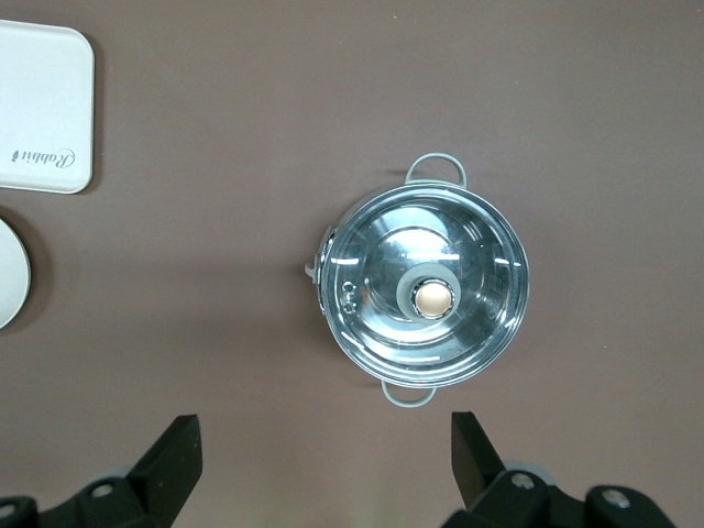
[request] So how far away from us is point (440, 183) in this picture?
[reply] approx. 47.9 cm
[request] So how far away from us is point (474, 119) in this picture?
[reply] approx. 59.2 cm
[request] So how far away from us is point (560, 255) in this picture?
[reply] approx. 61.9 cm
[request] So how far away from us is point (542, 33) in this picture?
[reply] approx. 57.7 cm
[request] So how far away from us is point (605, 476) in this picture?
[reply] approx. 66.6 cm
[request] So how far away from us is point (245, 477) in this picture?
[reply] approx. 66.6 cm
